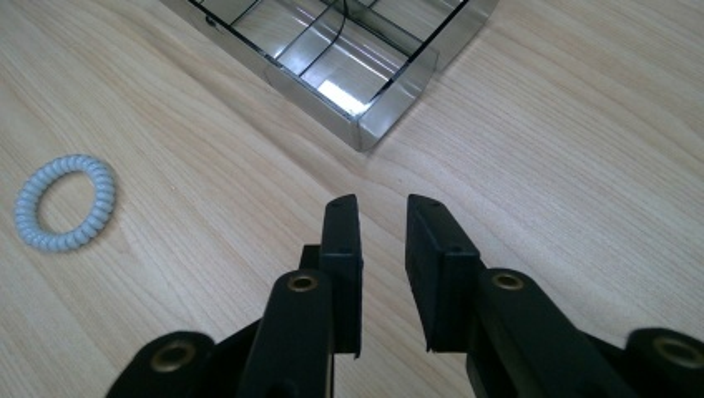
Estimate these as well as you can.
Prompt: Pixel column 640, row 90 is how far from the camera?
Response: 18.9 cm

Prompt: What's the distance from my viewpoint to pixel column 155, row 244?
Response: 18.4 cm

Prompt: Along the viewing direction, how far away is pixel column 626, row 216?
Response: 17.2 cm

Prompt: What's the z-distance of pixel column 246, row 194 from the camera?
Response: 18.8 cm

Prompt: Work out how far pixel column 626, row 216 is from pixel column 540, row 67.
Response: 8.9 cm

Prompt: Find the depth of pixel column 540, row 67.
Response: 19.7 cm

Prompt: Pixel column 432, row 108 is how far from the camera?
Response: 19.5 cm

